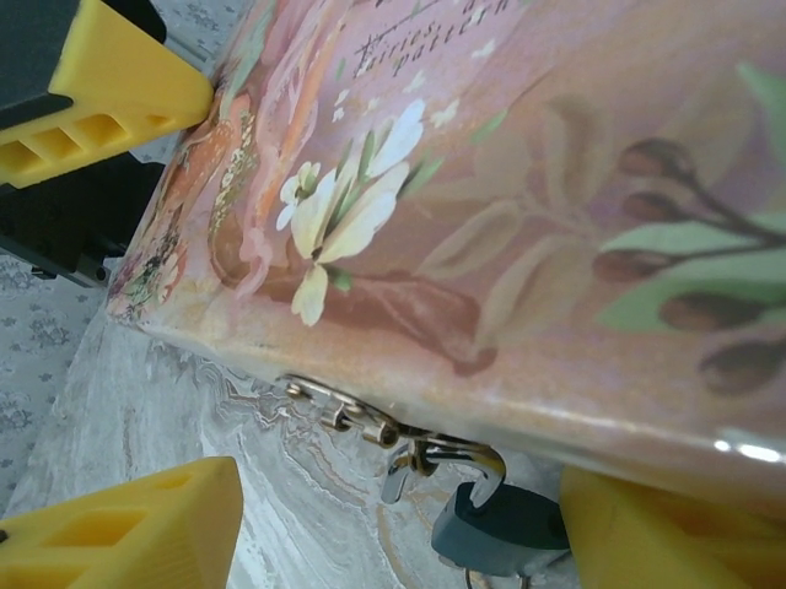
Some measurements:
Can you see if the padlock at (511, 536) is left of the fingertips? no
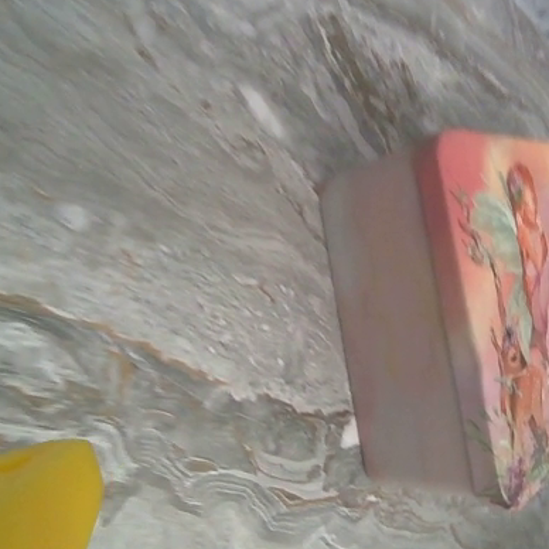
Can you see if the pink box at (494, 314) is left of the fingertips? no
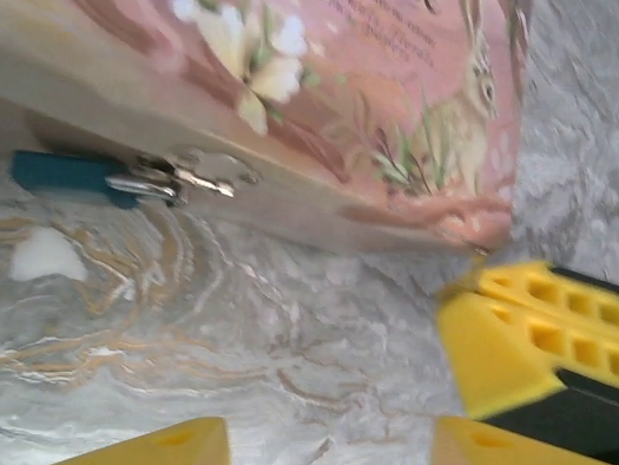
Can you see if the pink illustrated box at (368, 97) is left of the fingertips? no
